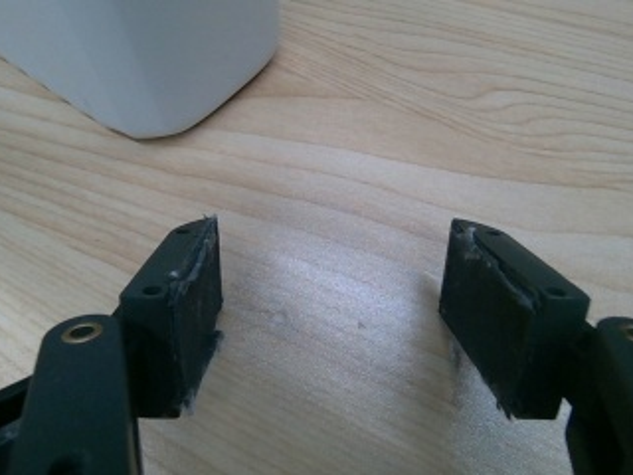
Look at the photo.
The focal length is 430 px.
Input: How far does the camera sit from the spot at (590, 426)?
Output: 0.064 meters
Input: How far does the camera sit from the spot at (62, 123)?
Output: 0.134 meters
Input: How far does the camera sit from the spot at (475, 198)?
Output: 0.125 meters
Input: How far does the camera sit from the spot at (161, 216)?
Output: 0.118 meters
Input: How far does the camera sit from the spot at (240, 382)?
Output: 0.098 meters
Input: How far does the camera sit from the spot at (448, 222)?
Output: 0.121 meters
